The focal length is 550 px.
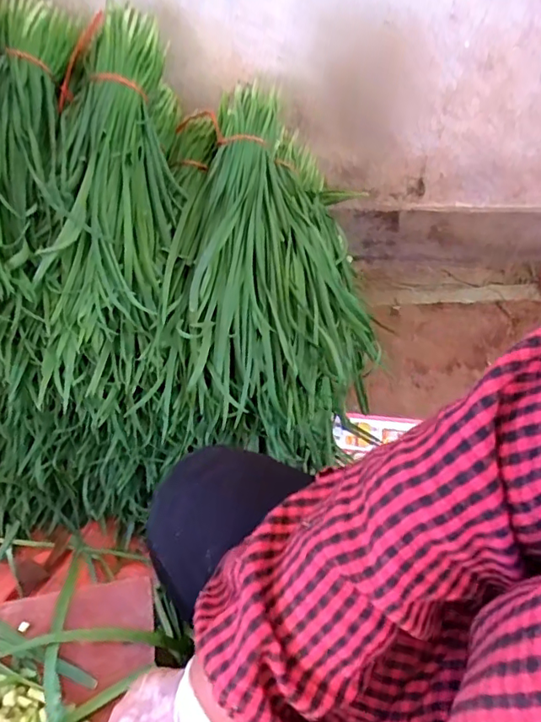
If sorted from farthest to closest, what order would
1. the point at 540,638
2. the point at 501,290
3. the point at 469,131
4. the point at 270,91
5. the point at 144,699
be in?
the point at 501,290 > the point at 469,131 > the point at 270,91 > the point at 144,699 > the point at 540,638

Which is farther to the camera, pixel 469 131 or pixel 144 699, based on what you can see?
pixel 469 131

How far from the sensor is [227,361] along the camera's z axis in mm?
656

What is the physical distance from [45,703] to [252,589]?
0.773ft

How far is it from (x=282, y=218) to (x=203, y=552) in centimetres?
50.2

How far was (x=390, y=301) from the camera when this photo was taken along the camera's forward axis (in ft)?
3.989

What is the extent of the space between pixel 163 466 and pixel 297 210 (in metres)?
0.405

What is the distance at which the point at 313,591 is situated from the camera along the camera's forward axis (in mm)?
290

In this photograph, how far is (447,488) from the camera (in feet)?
0.830

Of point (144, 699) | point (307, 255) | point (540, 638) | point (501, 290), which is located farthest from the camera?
point (501, 290)

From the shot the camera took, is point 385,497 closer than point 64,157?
Yes

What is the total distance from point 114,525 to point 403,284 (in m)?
0.798

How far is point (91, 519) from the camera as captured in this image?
0.775 meters

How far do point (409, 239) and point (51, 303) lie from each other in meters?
0.855

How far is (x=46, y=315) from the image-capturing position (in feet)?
2.061

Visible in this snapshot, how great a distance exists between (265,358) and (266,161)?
1.025 feet

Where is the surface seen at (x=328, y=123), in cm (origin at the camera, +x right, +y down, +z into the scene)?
(11.1, -45.7, 105.1)

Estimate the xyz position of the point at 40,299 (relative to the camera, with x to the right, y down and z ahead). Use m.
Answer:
(-0.262, -0.069, 0.620)

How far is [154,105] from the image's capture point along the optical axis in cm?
83.1

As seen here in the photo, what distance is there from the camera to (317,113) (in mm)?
1053

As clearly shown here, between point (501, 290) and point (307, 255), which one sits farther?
point (501, 290)

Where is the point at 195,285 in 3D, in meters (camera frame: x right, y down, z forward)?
(-0.094, -0.094, 0.683)

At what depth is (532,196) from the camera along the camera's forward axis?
116.8 centimetres
